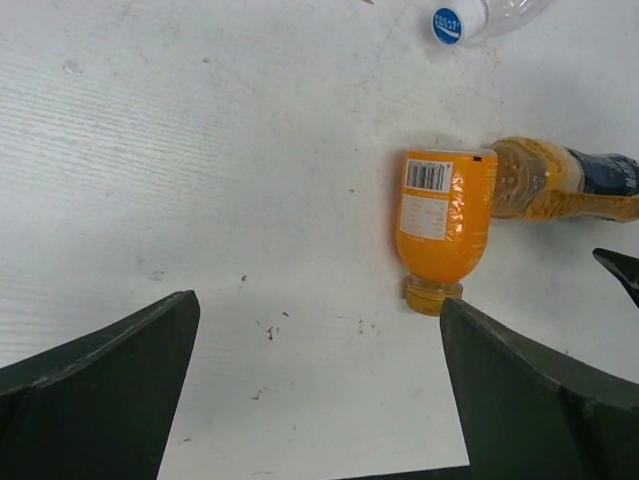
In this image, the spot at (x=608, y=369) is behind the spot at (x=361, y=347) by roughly 14.2 cm.
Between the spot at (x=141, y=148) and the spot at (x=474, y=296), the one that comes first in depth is the spot at (x=141, y=148).
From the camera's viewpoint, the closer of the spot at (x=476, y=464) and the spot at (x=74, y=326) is the spot at (x=476, y=464).
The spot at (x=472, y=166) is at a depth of 28.4 cm.
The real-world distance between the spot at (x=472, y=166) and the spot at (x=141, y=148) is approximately 19.8 cm.
